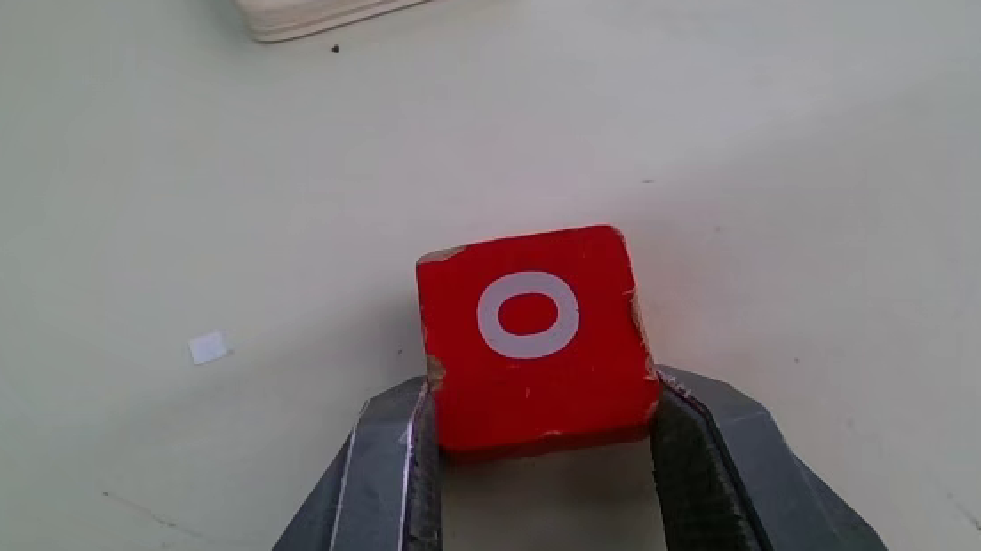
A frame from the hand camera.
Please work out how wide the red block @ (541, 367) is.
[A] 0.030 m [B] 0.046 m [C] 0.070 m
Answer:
[A]
